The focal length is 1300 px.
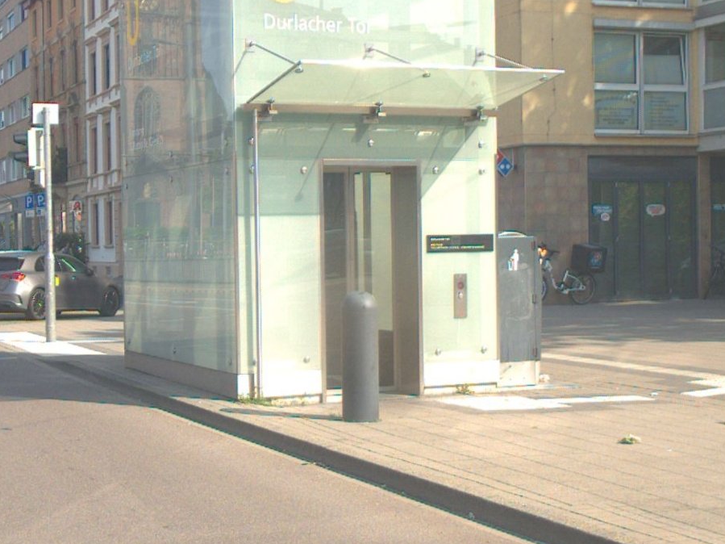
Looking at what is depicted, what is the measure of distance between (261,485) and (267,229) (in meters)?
3.57

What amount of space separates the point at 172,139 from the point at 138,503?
577 cm

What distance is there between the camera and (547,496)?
7890mm

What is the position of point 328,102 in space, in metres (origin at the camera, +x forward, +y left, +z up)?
(11.80, 0.30, 1.46)

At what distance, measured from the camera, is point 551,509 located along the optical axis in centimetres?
762

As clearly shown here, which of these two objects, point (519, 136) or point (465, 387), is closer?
point (465, 387)

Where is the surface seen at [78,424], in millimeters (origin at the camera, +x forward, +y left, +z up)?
(11602, 2559, -1320)

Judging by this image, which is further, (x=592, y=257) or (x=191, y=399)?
(x=592, y=257)

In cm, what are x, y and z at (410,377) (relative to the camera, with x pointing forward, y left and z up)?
(1285, -47, -98)

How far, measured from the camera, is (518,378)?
1363 cm

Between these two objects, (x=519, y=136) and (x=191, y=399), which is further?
(x=519, y=136)

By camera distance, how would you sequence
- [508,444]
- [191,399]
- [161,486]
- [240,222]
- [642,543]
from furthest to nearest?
1. [191,399]
2. [240,222]
3. [508,444]
4. [161,486]
5. [642,543]

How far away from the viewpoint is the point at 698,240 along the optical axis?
3037 centimetres

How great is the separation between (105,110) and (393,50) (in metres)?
48.2

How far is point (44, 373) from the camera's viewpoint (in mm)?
16052

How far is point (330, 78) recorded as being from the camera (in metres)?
11.0

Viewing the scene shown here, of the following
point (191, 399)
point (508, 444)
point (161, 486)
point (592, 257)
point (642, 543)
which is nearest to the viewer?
point (642, 543)

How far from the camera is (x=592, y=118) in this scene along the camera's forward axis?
28.9 meters

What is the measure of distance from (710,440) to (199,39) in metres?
5.79

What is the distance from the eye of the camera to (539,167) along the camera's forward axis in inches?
1121

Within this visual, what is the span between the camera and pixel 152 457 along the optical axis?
389 inches

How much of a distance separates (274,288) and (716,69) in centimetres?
2058

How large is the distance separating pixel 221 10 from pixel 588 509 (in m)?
6.31
